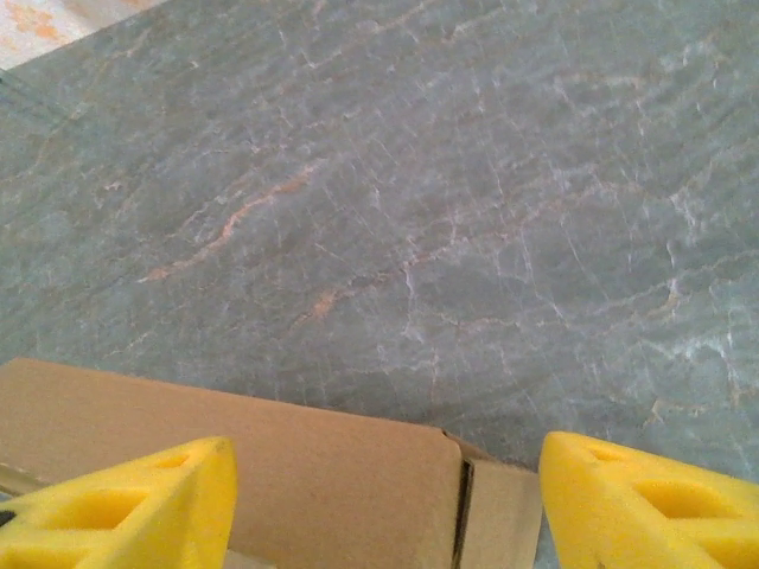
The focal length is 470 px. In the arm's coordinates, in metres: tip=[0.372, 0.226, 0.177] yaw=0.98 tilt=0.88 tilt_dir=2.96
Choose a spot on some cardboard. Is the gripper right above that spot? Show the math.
Cardboard: pixel (377, 483)
Where the gripper would land: (427, 452)
Offset right in the image ≈ -0.011 m
Offset up in the image ≈ -0.007 m
Image right, in the arm's axes = (cos(yaw), sin(yaw)) = (cos(0.98), sin(0.98)) = (0.557, 0.830)
Image up, in the arm's axes = (-sin(yaw), cos(yaw)) = (-0.830, 0.557)
Move = offset right · image right + offset up · image up = -0.011 · (0.557, 0.830) + (-0.007) · (-0.830, 0.557) = (0.000, -0.013) m
Target = tip + move = (0.372, 0.226) + (0.000, -0.013) = (0.372, 0.213) m
Distance to move = √(0.000² + (-0.013)²) = 0.013 m
Lined up (within 0.02 m)? 0.013 < 0.02, so yes
